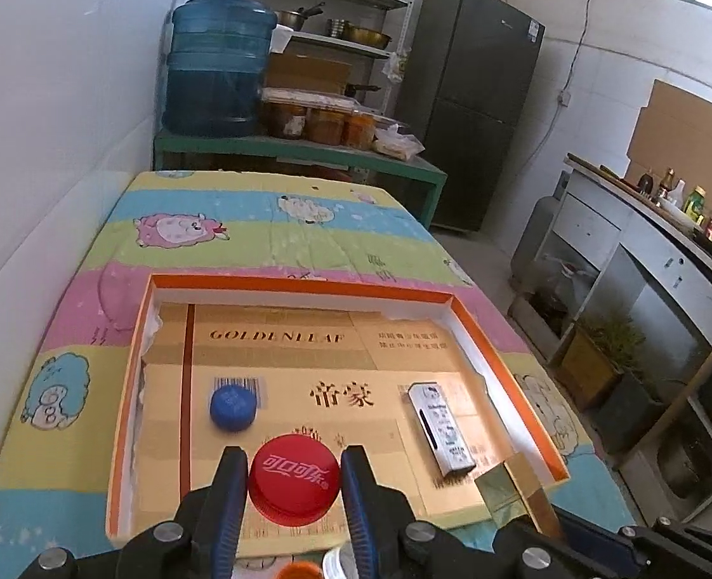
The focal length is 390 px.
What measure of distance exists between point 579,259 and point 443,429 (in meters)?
1.470

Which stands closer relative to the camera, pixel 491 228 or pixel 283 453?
pixel 283 453

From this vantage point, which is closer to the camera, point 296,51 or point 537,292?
point 537,292

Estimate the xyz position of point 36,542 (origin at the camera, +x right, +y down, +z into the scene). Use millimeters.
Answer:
(-170, 130, 122)

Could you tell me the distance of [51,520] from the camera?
0.137m

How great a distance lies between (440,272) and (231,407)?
375 mm

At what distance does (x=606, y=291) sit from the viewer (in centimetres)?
125.0

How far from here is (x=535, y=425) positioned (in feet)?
0.918

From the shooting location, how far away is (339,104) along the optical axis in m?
1.011

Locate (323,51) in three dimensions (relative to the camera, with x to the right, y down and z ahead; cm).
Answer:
(-12.4, -139.4, 195.5)

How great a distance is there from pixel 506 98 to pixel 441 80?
1.387 feet

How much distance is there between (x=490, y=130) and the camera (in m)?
2.039

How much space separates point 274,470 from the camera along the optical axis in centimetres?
11.0

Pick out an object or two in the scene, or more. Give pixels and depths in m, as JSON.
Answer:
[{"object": "orange-rimmed box tray", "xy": [301, 283], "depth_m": 0.353}, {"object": "white cap", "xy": [342, 571], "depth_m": 0.154}, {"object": "cartoon-print cloth", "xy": [237, 231], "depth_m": 0.481}, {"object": "red Coca-Cola bottle cap", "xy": [294, 480], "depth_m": 0.109}, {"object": "white slim box", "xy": [441, 426], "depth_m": 0.270}, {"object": "blue cap", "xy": [232, 407], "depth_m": 0.227}]

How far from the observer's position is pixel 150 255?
1.278 ft

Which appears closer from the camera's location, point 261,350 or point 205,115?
point 261,350

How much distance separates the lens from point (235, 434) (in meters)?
0.227

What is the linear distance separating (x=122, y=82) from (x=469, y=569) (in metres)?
0.673
